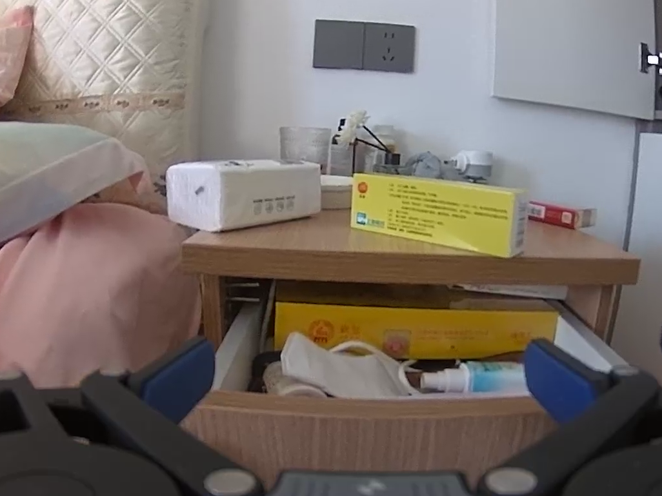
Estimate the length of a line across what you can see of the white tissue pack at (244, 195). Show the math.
Real span ≈ 15.6 cm
Opposite edges: (166, 197), (320, 194)
Span in pixels = √((320 - 166)² + (197 - 194)²) = 154 px
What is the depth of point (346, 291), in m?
0.430
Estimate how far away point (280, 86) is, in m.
0.771
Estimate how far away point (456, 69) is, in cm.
79.3
